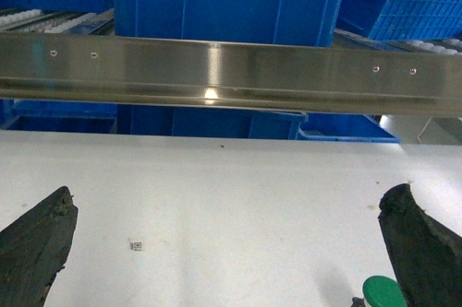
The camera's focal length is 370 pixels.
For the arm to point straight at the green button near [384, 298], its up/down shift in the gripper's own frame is 0.21 m down.
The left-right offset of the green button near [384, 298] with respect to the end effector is 0.15 m to the right.
